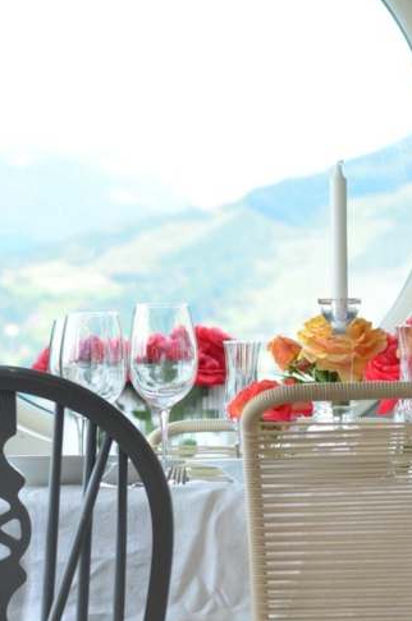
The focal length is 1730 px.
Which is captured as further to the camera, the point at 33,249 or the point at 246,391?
the point at 33,249

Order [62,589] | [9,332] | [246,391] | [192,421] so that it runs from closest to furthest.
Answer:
[62,589]
[246,391]
[192,421]
[9,332]

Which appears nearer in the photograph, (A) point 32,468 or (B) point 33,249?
(A) point 32,468

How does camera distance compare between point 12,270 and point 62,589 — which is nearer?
point 62,589

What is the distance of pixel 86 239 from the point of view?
396cm

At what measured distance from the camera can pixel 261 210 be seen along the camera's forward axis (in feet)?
13.1

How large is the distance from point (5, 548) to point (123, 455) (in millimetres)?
224

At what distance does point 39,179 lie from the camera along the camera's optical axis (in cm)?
399

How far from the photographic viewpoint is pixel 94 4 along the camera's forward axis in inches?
159

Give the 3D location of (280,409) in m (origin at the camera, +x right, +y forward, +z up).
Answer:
(0.10, 2.31, -0.13)

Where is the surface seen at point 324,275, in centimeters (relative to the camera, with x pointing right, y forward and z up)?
(27, 395, 8)

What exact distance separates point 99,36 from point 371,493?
2.45 meters

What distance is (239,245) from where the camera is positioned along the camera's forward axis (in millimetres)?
3963

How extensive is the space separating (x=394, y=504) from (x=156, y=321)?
20.1 inches

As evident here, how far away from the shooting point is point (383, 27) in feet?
13.1

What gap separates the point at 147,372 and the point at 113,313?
9 centimetres

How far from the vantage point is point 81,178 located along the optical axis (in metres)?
3.99

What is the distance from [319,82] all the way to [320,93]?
0.03 metres

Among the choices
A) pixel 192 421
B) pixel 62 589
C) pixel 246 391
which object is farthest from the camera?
pixel 192 421

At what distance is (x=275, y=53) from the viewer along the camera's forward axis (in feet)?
13.2

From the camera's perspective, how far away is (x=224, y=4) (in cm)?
404

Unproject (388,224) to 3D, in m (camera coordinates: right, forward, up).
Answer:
(0.41, 3.95, 0.19)

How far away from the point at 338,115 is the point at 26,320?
2.79ft
